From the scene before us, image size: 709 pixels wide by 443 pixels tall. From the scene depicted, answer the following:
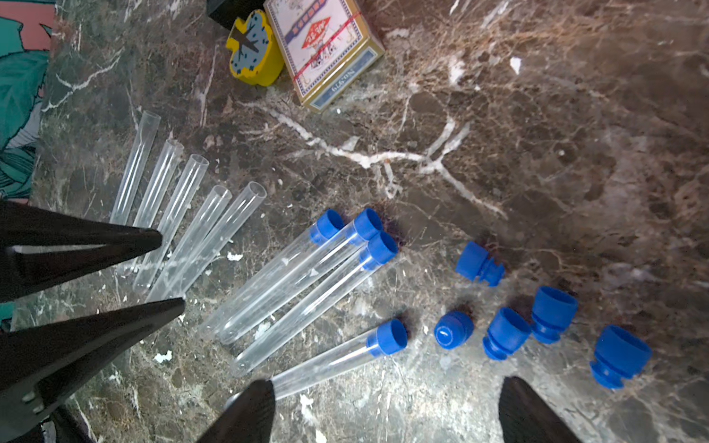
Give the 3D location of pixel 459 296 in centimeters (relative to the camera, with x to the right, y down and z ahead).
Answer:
(5.5, 3.7, 16.3)

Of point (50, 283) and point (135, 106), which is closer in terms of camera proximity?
point (50, 283)

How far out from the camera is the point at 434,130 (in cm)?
17.4

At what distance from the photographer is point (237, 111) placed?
27.5 centimetres

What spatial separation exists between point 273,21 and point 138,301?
0.971 feet

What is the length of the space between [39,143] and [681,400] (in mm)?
804

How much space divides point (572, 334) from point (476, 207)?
67 mm

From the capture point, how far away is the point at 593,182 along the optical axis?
130 mm

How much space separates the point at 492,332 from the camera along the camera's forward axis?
140mm

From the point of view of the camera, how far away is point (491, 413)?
152mm

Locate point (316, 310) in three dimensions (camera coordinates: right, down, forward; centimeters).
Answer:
(-2.4, 5.4, 21.4)

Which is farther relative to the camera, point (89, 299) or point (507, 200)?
point (89, 299)

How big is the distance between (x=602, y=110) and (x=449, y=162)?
0.232 ft

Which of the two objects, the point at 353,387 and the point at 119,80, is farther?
the point at 119,80

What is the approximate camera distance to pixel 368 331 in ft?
0.597

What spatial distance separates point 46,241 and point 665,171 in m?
0.272

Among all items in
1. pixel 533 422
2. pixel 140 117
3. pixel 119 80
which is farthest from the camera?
pixel 119 80

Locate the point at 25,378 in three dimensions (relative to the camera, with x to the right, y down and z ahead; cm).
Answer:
(-12.2, 5.4, 13.1)

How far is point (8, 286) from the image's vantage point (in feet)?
0.572

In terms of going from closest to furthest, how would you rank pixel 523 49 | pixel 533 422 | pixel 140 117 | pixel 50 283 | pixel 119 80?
pixel 533 422 → pixel 523 49 → pixel 50 283 → pixel 140 117 → pixel 119 80

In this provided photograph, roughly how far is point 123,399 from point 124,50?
0.373 meters

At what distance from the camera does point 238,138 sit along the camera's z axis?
273 mm

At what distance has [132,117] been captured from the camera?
38.4 cm
